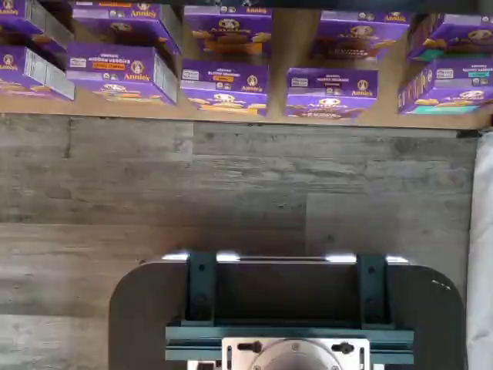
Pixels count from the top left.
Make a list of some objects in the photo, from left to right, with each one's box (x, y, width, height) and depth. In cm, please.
- purple cracker box: [0, 45, 75, 55]; 73.0 cm
- purple cracker box: [66, 42, 112, 62]; 72.2 cm
- purple cracker box: [73, 2, 109, 52]; 74.3 cm
- purple cracker box: [181, 59, 87, 57]; 72.3 cm
- purple cracker box: [184, 5, 88, 50]; 78.4 cm
- purple cracker box: [286, 68, 92, 51]; 71.9 cm
- purple cracker box: [311, 11, 99, 48]; 77.3 cm
- purple cracker box: [397, 58, 96, 56]; 71.7 cm
- purple cracker box: [408, 14, 85, 48]; 76.5 cm

